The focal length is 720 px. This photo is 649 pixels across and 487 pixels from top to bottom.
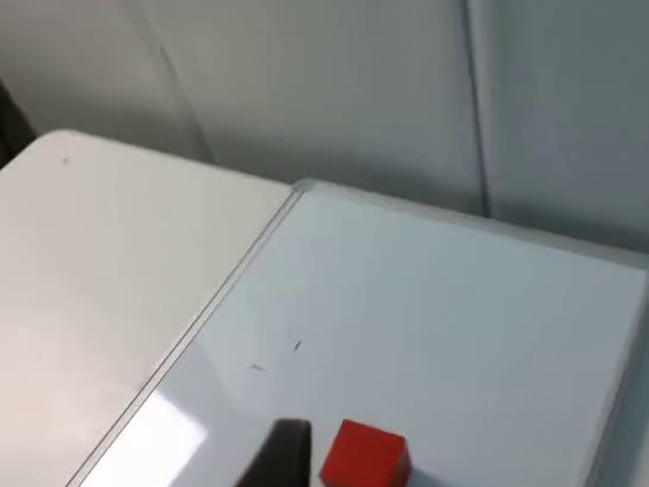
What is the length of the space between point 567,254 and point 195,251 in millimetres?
390

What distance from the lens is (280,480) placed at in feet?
0.31

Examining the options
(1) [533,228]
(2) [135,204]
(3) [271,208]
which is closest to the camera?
(1) [533,228]

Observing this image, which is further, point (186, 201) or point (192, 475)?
point (186, 201)

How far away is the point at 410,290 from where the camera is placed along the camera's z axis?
682 mm

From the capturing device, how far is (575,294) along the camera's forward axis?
0.64m

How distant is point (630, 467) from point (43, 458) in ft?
1.61

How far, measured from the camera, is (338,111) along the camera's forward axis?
0.77 metres

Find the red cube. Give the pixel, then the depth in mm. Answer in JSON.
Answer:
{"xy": [366, 464], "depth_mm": 511}

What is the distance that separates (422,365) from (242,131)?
41.0 cm

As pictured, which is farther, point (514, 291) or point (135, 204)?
point (135, 204)

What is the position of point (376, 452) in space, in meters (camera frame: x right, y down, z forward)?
(0.037, 0.151, 0.516)

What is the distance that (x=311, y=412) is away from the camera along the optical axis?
24.13 inches

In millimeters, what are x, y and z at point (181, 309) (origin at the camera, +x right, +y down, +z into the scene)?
(-146, 68, 745)

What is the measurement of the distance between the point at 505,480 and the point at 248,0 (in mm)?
503

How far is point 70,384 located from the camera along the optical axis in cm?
70.7

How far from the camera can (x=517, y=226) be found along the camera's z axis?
711 mm

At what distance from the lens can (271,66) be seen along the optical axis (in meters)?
0.78
